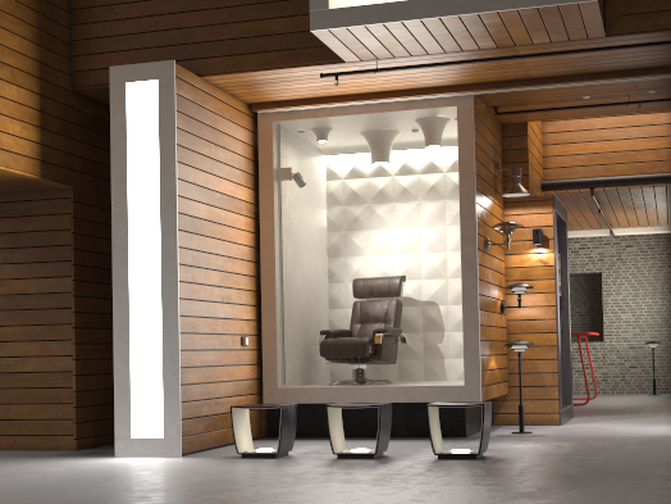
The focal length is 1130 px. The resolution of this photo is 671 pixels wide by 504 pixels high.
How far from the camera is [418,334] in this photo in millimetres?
11704

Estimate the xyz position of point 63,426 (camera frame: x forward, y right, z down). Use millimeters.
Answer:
(9515, -2298, 1471)

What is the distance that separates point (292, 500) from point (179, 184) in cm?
365

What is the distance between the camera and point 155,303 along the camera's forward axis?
8.83m

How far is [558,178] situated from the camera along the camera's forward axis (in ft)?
42.2

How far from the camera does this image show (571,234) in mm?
17469

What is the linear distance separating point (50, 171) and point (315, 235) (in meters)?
3.19

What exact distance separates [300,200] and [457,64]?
2619 mm

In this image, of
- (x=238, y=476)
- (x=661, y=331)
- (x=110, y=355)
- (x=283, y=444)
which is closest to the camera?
(x=238, y=476)

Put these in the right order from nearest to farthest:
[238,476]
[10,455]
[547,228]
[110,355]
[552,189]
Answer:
[238,476]
[10,455]
[110,355]
[547,228]
[552,189]

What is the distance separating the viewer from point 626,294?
18783 millimetres

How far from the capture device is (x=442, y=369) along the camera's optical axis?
1159 cm

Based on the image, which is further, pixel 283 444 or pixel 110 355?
pixel 110 355

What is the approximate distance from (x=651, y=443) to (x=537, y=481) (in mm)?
2803

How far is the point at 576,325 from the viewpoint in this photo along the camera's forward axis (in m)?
19.9

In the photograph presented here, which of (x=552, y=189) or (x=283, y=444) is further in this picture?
(x=552, y=189)

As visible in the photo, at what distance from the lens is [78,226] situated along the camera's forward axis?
31.9 ft

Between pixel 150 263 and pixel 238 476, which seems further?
pixel 150 263

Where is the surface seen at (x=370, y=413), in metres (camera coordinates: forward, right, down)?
(10.26, 0.32, 1.47)

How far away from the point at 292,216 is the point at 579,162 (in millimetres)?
3709

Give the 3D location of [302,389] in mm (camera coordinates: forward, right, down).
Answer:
(10256, -297, 1246)

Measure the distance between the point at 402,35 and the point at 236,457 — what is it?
337 centimetres

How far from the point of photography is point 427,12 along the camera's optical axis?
792 centimetres
